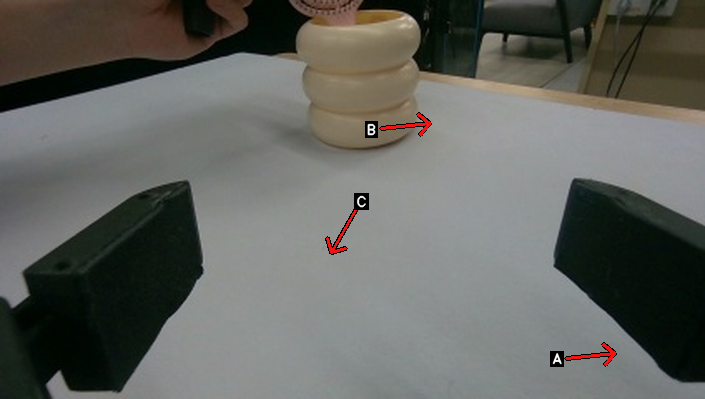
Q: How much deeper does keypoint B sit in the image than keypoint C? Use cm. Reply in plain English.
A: Roughly 14.3 centimeters.
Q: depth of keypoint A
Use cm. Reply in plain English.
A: It's roughly 14.7 centimeters from the lens.
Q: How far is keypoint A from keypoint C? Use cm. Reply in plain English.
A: approx 13.9 centimeters
